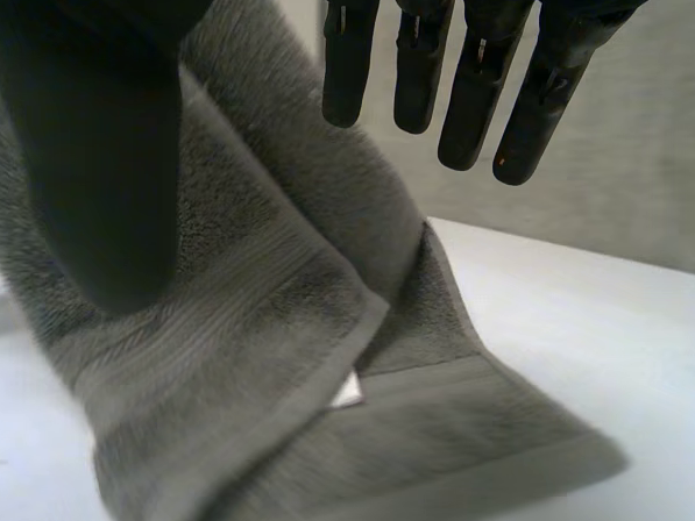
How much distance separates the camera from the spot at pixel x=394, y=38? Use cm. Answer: Somewhere near 74.0 cm.
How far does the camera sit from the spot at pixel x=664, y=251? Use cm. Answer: The camera is 52.6 cm from the spot at pixel x=664, y=251.
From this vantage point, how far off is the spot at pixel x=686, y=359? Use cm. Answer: It's roughly 32.7 cm from the lens.
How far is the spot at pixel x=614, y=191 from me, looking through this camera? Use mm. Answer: The spot at pixel x=614, y=191 sits about 550 mm away.
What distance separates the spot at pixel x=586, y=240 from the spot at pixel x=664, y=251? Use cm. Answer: Around 8.5 cm, point to point.
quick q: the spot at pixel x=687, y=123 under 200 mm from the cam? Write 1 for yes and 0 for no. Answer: 0
